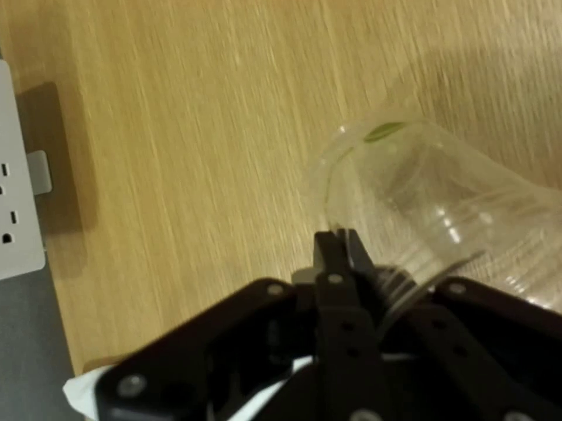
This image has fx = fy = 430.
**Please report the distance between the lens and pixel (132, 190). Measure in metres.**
Maybe 0.298 metres.

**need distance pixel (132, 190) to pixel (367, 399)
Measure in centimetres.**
Roughly 25.8 centimetres.

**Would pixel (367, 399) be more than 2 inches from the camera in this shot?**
yes

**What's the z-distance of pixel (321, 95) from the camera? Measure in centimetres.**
It's roughly 22.3 centimetres from the lens.

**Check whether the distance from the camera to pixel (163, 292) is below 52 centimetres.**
yes

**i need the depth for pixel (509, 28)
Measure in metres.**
Maybe 0.181 metres.

